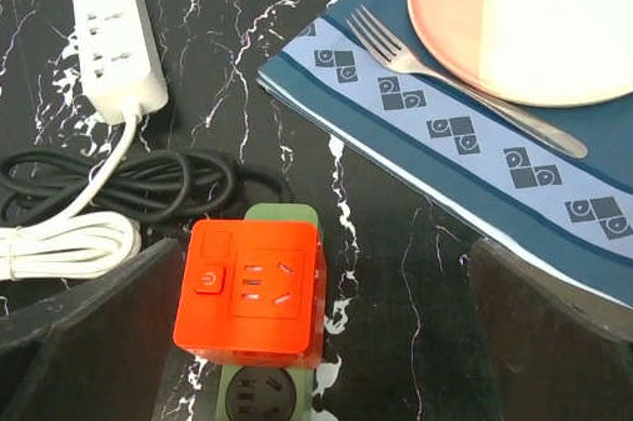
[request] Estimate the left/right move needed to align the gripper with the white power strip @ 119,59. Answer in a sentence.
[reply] That's 14.8 centimetres left.
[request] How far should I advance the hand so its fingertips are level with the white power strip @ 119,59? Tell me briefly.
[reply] 21.4 centimetres forward.
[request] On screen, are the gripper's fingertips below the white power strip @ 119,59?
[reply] Yes.
